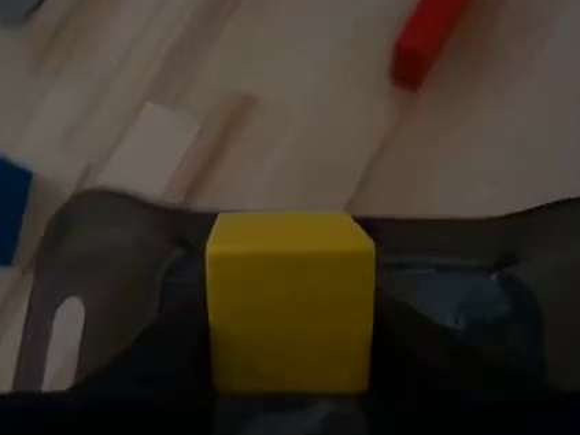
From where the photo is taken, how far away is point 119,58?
0.883ft

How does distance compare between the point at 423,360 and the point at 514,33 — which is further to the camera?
the point at 514,33

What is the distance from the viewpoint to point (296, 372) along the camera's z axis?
0.086 m

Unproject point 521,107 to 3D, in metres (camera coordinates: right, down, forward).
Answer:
(0.109, -0.052, 0.222)

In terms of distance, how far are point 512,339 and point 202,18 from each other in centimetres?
23.7

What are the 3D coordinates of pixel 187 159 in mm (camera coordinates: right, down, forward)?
(-58, -32, 245)

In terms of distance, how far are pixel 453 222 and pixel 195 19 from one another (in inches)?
7.41

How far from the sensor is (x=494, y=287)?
20.2 cm

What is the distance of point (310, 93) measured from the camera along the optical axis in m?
0.242

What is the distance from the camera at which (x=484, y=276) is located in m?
0.203

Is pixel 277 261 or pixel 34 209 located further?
pixel 34 209

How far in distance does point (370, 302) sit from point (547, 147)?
174 mm

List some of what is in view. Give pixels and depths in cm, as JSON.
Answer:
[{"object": "yellow cube", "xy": [291, 314], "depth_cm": 8.4}]

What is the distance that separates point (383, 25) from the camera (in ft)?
0.802

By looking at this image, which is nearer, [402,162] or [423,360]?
[423,360]

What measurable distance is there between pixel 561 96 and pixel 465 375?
203 millimetres

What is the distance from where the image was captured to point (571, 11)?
0.229m

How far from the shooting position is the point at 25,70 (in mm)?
280
